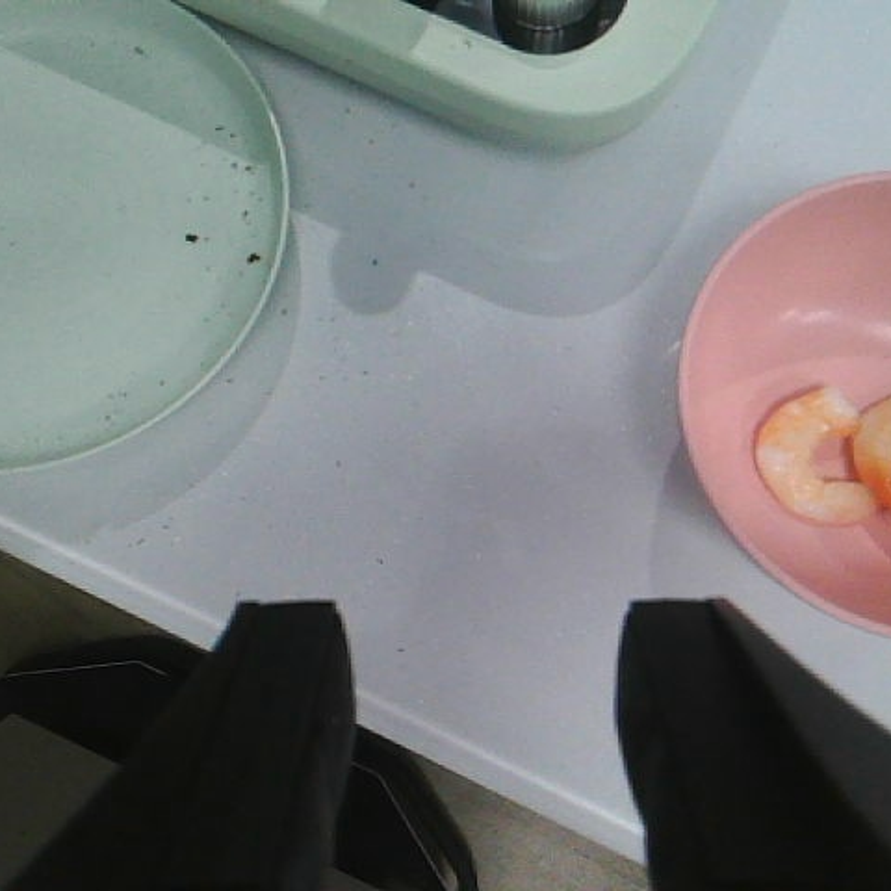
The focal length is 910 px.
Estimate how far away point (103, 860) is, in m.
0.072
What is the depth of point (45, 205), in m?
0.333
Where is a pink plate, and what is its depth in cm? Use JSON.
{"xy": [886, 283], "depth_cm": 30.1}
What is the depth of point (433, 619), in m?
0.304
